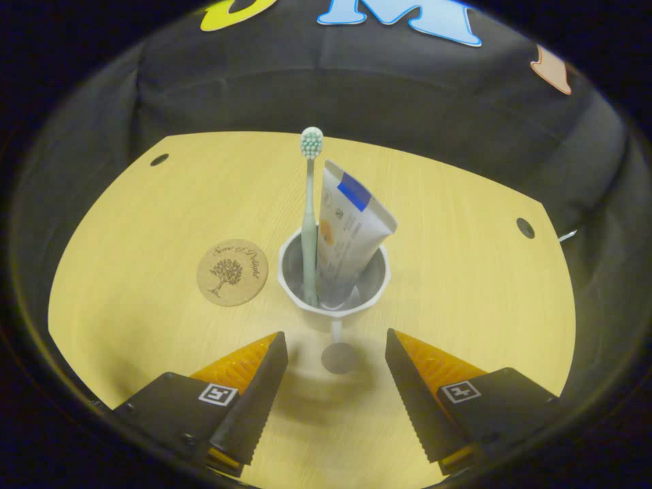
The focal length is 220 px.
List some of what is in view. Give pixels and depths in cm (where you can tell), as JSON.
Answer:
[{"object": "round wooden coaster", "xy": [232, 272], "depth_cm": 23.6}, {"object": "pale green toothbrush", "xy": [309, 217], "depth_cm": 13.7}, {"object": "pale wooden desktop", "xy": [459, 286], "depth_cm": 23.0}, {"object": "white stemmed cup", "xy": [333, 295]}, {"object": "toothpaste tube", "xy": [348, 233], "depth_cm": 10.1}]

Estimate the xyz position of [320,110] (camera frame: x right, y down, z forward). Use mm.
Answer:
(-18, -381, 451)

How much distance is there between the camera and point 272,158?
1.184 ft

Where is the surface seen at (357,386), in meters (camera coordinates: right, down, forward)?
(0.029, 0.158, 0.170)

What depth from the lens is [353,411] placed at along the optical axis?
0.15m

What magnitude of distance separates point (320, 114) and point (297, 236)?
476mm

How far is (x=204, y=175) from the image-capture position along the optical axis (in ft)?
1.11

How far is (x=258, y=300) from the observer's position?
222 millimetres

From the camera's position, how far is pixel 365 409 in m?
0.15

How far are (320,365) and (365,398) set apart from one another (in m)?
0.06

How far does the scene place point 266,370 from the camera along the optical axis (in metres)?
0.10

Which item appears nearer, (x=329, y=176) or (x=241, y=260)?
(x=329, y=176)

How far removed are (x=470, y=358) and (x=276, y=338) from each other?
0.22m

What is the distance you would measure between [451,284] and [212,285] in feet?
0.94

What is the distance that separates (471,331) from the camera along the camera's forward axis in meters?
0.20

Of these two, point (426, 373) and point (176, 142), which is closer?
point (426, 373)

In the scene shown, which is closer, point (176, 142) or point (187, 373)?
point (187, 373)

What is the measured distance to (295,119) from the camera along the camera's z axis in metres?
0.49
